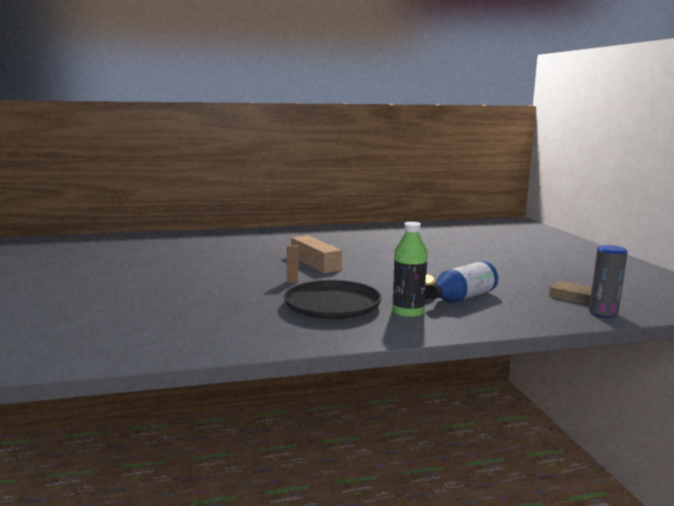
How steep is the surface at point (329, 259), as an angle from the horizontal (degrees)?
90

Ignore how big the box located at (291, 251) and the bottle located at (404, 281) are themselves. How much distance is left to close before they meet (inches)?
9.9

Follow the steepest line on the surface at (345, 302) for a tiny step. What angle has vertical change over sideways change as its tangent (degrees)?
0

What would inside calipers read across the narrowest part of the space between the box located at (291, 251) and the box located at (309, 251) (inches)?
3.2

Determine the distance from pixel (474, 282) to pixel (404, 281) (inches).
6.7

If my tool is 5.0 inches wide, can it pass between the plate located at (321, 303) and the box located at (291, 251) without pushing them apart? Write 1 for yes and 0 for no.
0

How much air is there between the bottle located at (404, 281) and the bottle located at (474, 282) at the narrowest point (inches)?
0.5

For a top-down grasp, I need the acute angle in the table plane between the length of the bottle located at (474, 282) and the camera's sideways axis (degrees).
39

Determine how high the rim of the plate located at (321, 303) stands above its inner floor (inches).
0.7

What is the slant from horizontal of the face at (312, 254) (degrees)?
90

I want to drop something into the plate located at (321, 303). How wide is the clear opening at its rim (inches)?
7.3

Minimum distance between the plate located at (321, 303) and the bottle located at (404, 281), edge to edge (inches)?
0.9

